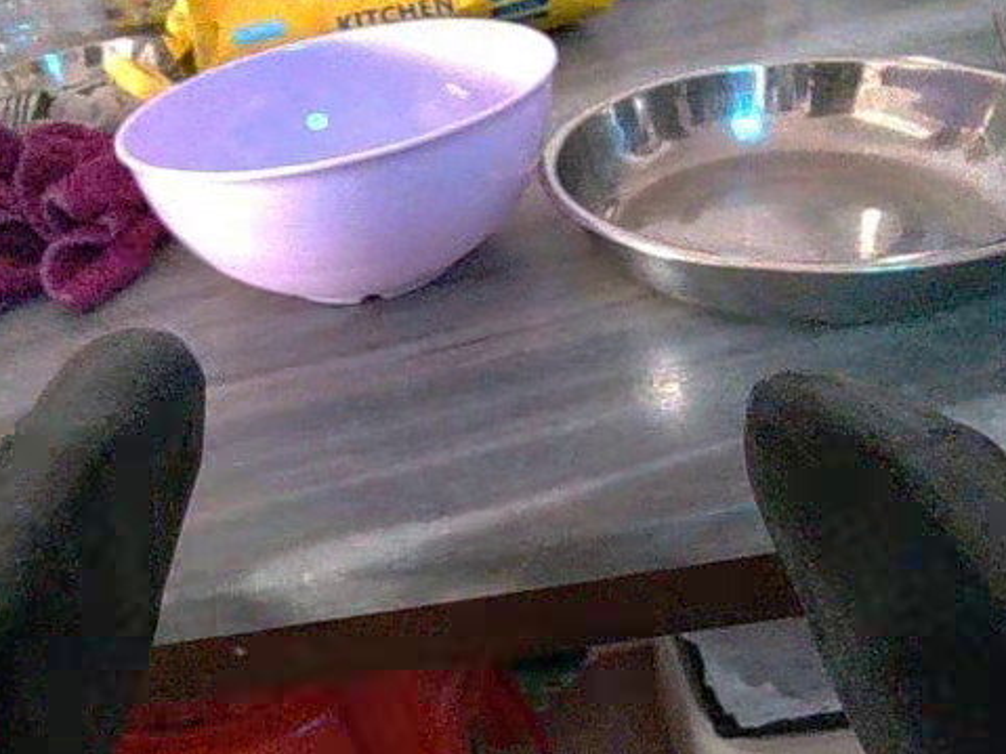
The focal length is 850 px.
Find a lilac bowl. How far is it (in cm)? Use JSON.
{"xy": [330, 166], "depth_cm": 21.3}
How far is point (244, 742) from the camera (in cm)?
45.6
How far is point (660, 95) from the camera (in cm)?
30.4
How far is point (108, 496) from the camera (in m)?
0.073
